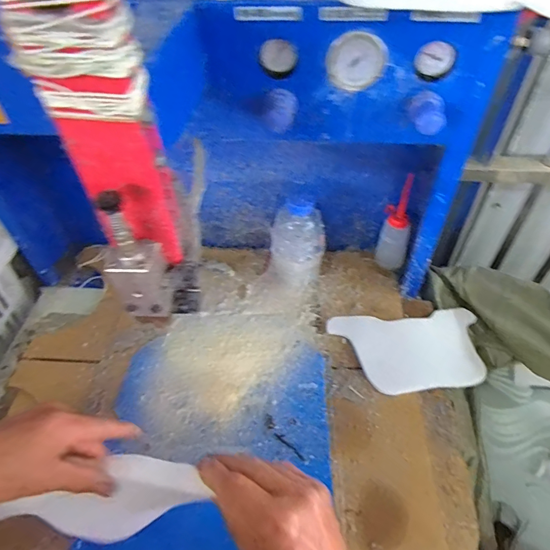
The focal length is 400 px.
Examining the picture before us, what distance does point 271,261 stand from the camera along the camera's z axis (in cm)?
69.4

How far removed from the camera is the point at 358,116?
0.441 m

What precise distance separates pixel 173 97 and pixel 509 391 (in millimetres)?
804

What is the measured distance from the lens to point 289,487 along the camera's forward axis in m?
0.310

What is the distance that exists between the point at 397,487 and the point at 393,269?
0.354 m

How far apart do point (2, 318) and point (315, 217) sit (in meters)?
0.566

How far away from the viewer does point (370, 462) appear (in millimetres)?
522

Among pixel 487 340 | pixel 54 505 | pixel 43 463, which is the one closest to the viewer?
pixel 43 463

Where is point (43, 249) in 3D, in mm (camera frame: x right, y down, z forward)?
(-403, -47, 707)

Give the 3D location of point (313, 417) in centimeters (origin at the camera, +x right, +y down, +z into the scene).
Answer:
(5.4, 19.4, 55.6)

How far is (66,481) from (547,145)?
75.4cm

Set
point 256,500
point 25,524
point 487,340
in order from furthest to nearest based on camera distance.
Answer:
point 487,340 → point 25,524 → point 256,500

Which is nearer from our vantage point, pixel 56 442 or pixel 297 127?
pixel 56 442

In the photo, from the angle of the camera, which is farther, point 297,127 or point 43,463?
point 297,127

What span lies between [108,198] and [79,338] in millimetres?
440

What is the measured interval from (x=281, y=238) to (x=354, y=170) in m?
0.159

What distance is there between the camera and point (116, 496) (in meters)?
0.382

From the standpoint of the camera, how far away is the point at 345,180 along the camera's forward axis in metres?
0.636

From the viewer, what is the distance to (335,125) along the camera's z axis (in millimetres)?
455

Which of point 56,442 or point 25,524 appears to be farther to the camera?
point 25,524

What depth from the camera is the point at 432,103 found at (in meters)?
0.414

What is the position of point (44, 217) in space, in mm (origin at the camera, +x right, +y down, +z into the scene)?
(-391, -99, 684)

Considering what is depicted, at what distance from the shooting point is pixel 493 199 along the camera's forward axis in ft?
2.319
